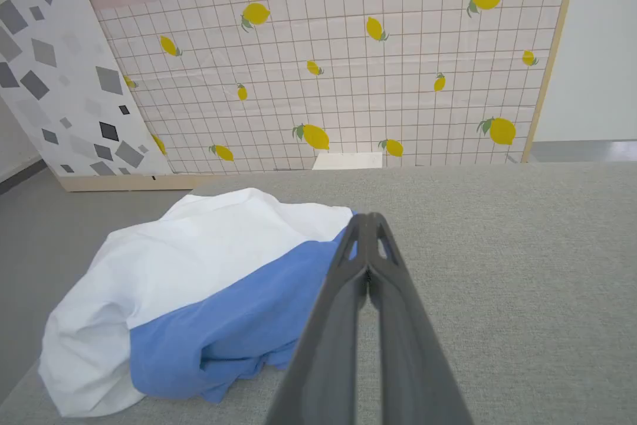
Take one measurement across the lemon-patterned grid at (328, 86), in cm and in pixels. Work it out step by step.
Actual span: about 124.2 cm
Opposite edges: (136, 86), (540, 86)
Span in pixels = 540 - 136 = 404 px
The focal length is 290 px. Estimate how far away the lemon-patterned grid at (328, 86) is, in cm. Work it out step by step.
Distance from the camera = focal length * actual span / span in pixels = 290 * 124.2 / 404 = 89.2 cm
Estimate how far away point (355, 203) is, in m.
0.382
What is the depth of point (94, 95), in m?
0.944
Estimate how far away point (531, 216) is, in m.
0.327
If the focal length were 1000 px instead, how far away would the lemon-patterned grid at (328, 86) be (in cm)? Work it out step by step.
Distance from the camera = focal length * actual span / span in pixels = 1000 * 124.2 / 404 = 307.4 cm
